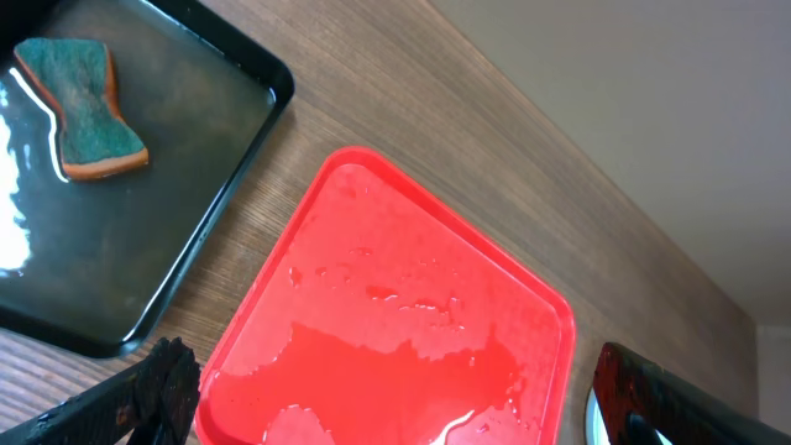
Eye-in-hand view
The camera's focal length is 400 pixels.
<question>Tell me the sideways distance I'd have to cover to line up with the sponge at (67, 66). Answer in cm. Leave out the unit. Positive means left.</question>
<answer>22.5</answer>
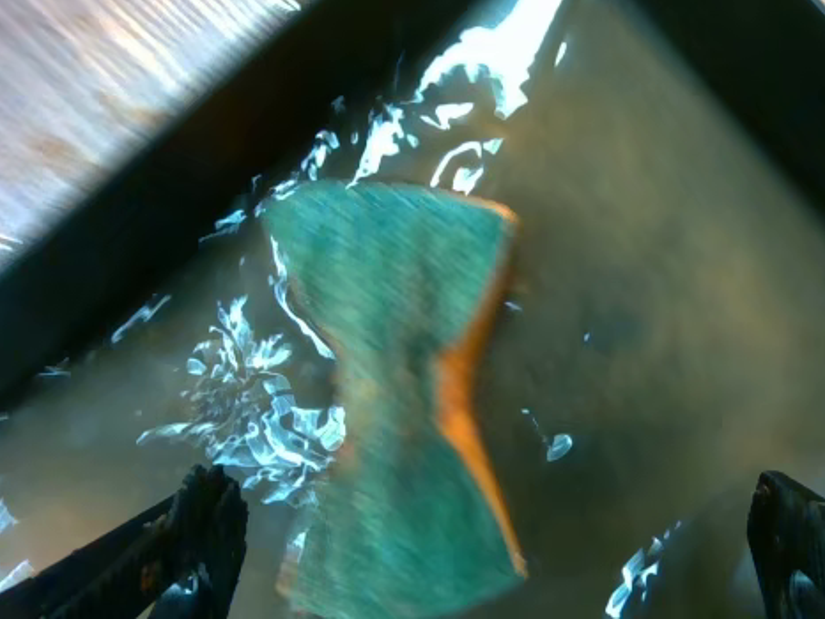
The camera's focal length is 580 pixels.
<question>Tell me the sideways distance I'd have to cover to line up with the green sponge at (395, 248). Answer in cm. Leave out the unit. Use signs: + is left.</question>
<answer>2.0</answer>
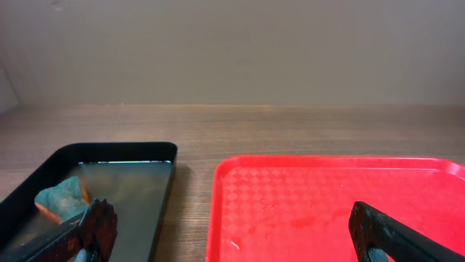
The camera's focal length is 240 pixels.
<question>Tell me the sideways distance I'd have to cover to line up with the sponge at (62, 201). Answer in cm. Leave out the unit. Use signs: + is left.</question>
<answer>20.4</answer>
